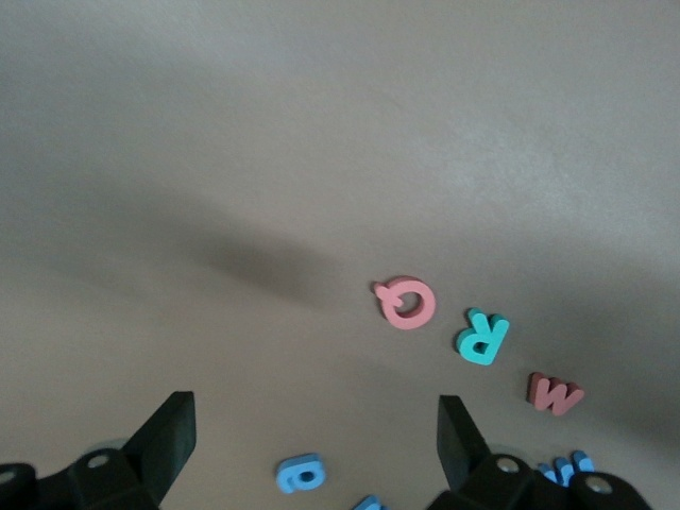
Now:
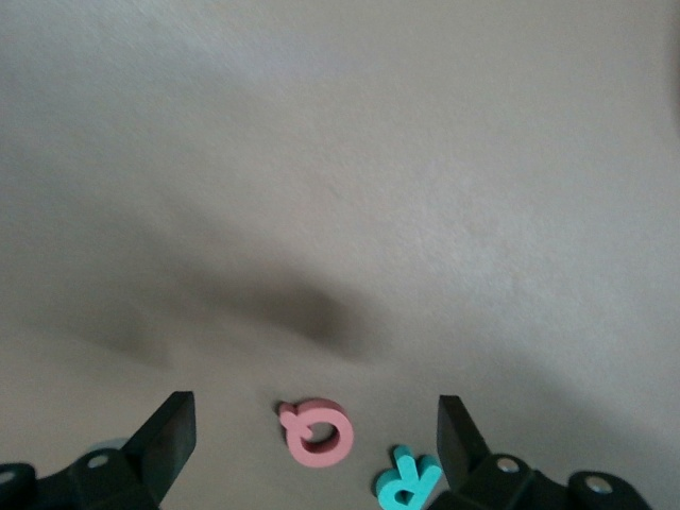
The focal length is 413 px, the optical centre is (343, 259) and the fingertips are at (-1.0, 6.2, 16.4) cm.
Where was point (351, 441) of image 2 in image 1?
[433, 306]
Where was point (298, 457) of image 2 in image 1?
[393, 322]
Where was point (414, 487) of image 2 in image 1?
[488, 338]
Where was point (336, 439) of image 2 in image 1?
[421, 306]
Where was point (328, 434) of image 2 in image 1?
[414, 303]
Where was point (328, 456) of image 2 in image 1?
[417, 319]
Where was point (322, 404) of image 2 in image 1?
[407, 278]
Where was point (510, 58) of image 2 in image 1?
out of view
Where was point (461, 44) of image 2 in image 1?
out of view
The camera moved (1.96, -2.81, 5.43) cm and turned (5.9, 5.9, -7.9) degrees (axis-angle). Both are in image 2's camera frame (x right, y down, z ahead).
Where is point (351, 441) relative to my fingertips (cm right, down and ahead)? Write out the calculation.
Match in image 1: (433, 306)
Lens distortion: small
Without the rotation = (433, 306) rotated by (-5.9, -5.9, 7.9) degrees = (380, 358)
Shift in y = 358 − 441 = -83 px
Pixels from centre = 358 − 259 = 99 px
Depth = (focal length × move down − pixels from centre × move ahead) ÷ shift = (413 × (-2.81) − 99 × 5.43) ÷ (-83) = (-1160.53 − 537.57) ÷ (-83) = -1698.1 ÷ (-83) = 20.5 cm
Right of the camera = (x − centre x) × depth ÷ focal length = (351 − 343) × 20.5 ÷ 413 = 0.4 cm
Down from the camera = (y − centre y) × depth ÷ focal length = (441 − 259) × 20.5 ÷ 413 = 9.0 cm
From the fingertips = (right, down, depth) − fingertips = (0.4, 9.0, 20.5) − (-1.0, 6.2, 16.4) = (1.4, 2.8, 4.1) cm
Would closing now pinch that exact spot? no
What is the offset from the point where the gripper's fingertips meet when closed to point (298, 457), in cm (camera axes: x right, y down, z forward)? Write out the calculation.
Match in image 1: (393, 322)
Lens distortion: small
Without the rotation = (393, 322) rotated by (-5.9, -5.9, 7.9) degrees = (339, 369)
Shift in y = 369 − 457 = -88 px
Pixels from centre = 369 − 259 = 110 px
Depth = (focal length × move down − pixels from centre × move ahead) ÷ shift = (413 × (-2.81) − 110 × 5.43) ÷ (-88) = (-1160.53 − 597.3) ÷ (-88) = -1757.83 ÷ (-88) = 20.0 cm
Right of the camera = (x − centre x) × depth ÷ focal length = (298 − 343) × 20.0 ÷ 413 = -2.2 cm
Down from the camera = (y − centre y) × depth ÷ focal length = (457 − 259) × 20.0 ÷ 413 = 9.6 cm
From the fingertips = (right, down, depth) − fingertips = (-2.2, 9.6, 20.0) − (-1.0, 6.2, 16.4) = (-1.2, 3.4, 3.6) cm
Would closing now pinch that exact spot? no
